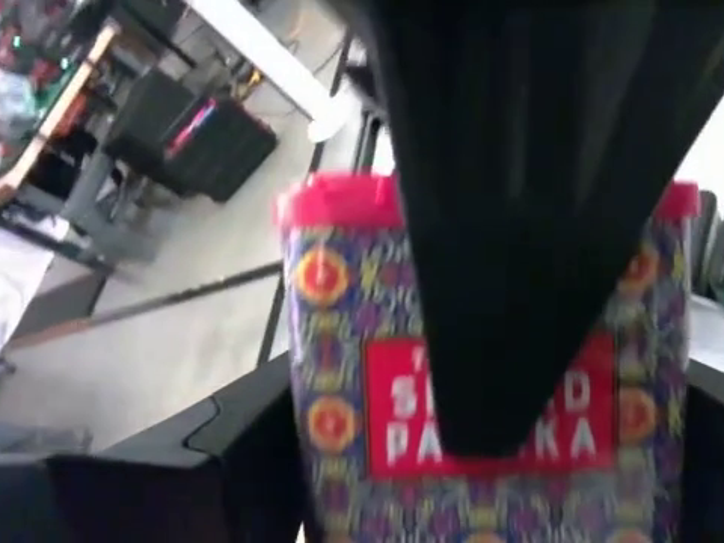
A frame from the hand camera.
Q: Operator check: the red-lidded paprika tin at (589, 487) left or right of TCP?
A. left
B. right
A: B.
